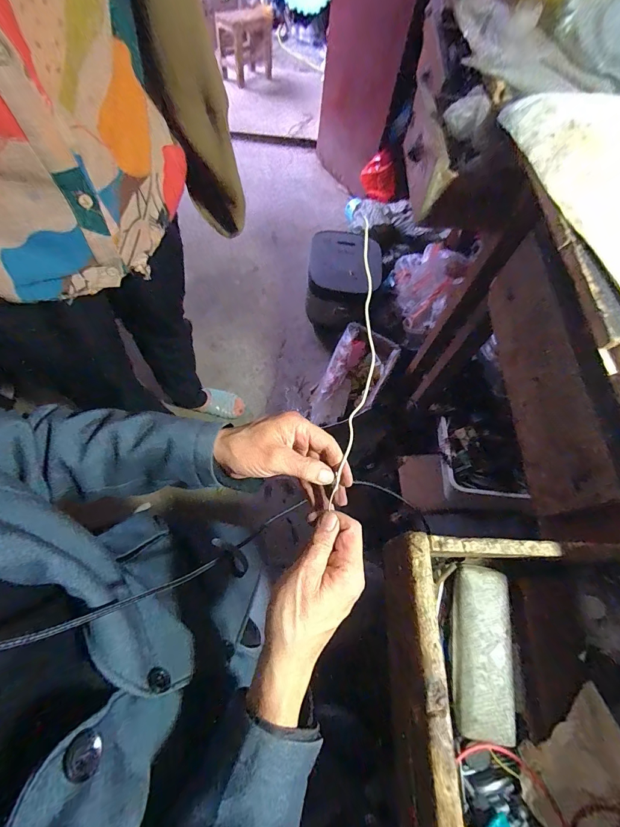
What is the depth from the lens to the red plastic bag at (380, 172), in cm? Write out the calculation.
Edge pixels: (383, 148), (383, 202)
Real size across the line of sight ~ 23.4 cm
Size in pixels = 202 - 148 = 54 px
Focal length ~ 340 px
Depth = focal length * real size / size in pixels = 340 * 23.4 / 54 = 147.3 cm
